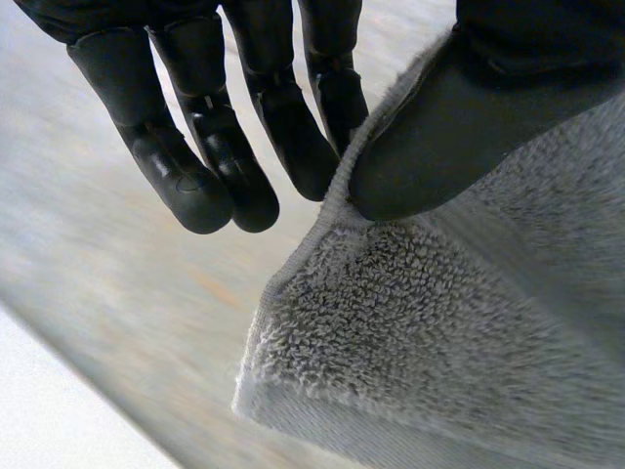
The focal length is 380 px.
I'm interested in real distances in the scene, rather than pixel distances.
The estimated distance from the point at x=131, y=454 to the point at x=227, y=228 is 35 centimetres.
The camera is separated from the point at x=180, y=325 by 56 centimetres.
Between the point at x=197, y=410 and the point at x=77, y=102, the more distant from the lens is the point at x=77, y=102.
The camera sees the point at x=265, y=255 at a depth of 57 centimetres.
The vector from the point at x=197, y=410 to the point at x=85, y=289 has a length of 26 centimetres.
